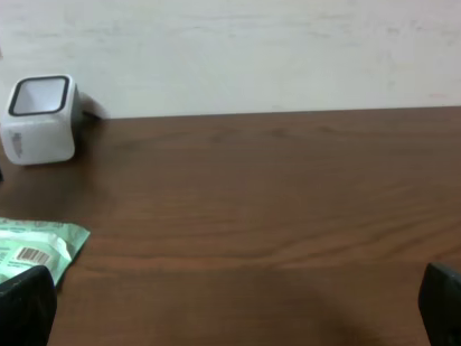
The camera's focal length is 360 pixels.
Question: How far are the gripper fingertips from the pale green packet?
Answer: Roughly 29.8cm.

